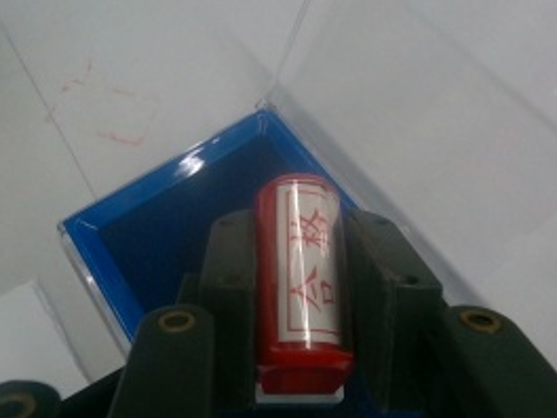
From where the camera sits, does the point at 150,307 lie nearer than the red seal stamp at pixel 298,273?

no

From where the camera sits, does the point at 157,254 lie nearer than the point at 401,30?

yes

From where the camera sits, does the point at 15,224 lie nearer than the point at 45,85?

yes

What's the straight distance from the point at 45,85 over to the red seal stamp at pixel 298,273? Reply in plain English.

Measured point to point, the point at 45,85 and the red seal stamp at pixel 298,273 are 16.4 centimetres apart.

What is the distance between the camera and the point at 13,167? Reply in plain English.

In camera coordinates, the point at 13,167 has a depth of 17.4 centimetres.

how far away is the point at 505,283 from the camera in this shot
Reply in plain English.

The point at 505,283 appears at a camera distance of 15.9 centimetres.

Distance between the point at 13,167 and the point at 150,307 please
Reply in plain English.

The Euclidean distance from the point at 13,167 to the point at 150,307 measures 8.8 centimetres.

